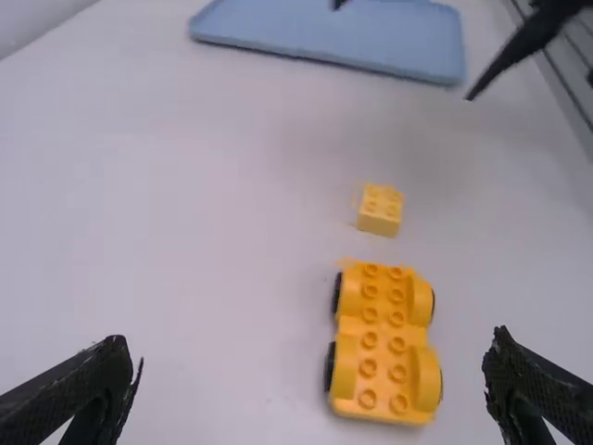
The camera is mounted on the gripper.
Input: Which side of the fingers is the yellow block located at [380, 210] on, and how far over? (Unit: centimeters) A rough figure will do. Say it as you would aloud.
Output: Right by six centimetres.
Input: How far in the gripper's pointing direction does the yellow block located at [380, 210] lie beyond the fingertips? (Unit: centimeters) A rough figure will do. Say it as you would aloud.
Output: Eighteen centimetres.
